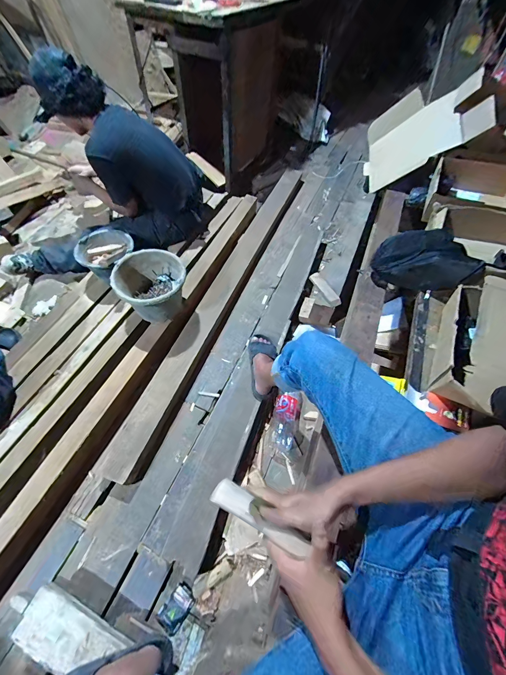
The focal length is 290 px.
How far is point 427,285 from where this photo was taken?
0.823 metres

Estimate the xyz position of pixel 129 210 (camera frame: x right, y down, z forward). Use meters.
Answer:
(-0.576, -0.592, 1.342)

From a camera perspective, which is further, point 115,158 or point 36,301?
point 36,301

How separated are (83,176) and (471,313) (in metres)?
1.663

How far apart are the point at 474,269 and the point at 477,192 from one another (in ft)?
1.739

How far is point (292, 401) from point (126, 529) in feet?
2.260

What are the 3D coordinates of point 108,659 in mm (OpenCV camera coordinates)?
(-341, 762, 681)

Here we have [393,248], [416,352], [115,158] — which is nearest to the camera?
[416,352]

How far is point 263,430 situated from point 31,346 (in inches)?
38.54

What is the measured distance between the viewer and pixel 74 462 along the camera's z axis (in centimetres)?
108.0

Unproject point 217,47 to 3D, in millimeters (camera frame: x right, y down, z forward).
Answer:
(-165, -1334, 1323)

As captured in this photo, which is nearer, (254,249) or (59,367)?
(59,367)

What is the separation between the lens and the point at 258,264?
153.5 centimetres

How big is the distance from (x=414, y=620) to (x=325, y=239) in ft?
5.365

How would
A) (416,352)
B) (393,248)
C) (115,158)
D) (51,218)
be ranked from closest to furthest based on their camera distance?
(416,352), (393,248), (115,158), (51,218)

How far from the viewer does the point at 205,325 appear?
1.302 metres

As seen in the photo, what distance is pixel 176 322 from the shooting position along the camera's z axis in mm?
1296

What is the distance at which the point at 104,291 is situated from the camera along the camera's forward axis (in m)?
1.288

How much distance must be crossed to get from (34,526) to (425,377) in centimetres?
131.8

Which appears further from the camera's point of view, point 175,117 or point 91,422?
point 175,117

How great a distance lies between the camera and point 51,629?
720 mm

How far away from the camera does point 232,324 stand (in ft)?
4.482

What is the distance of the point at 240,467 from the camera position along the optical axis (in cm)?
97.2
